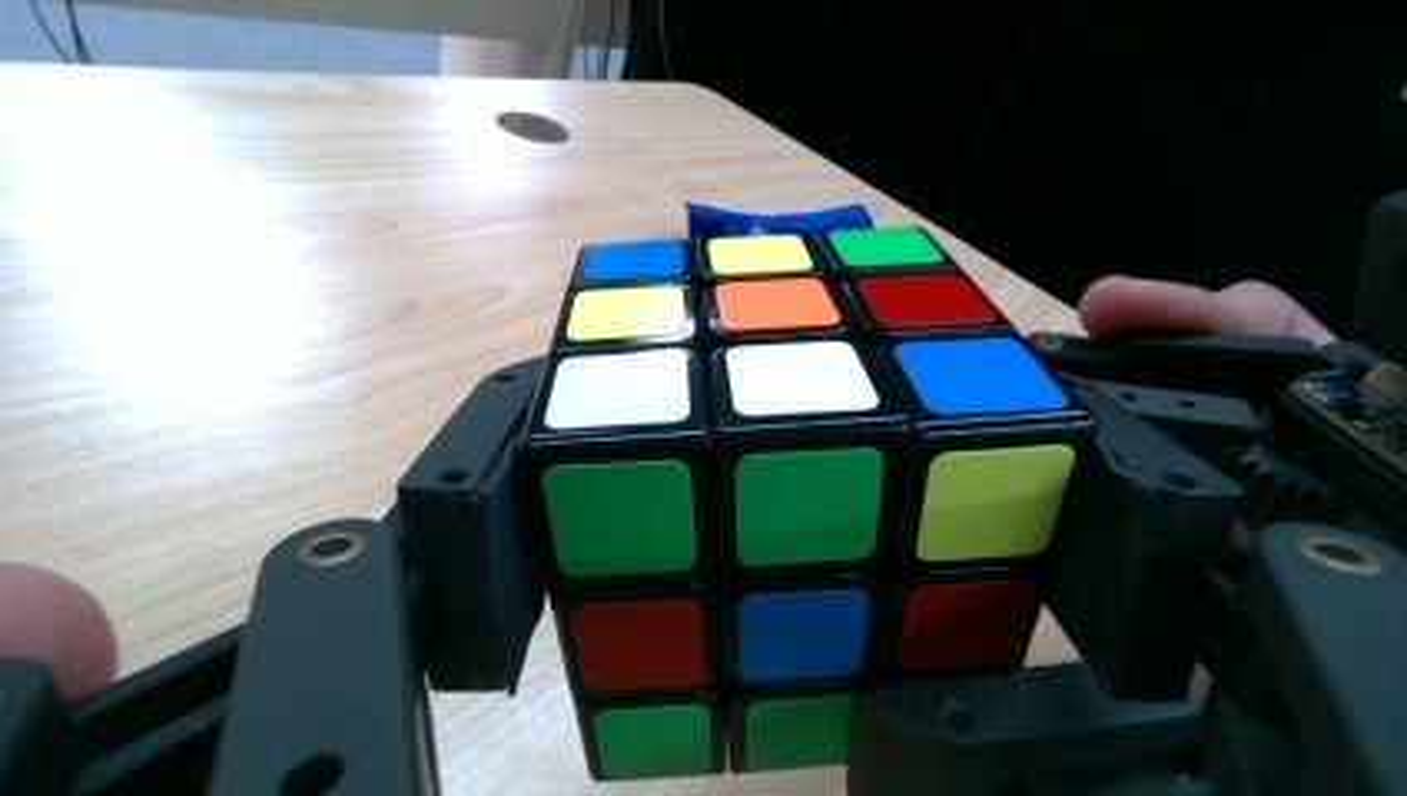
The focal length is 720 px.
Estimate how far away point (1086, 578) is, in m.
0.078
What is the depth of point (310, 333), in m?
0.265
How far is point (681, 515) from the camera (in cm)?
7.7
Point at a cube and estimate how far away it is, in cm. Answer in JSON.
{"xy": [781, 499], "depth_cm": 7.6}
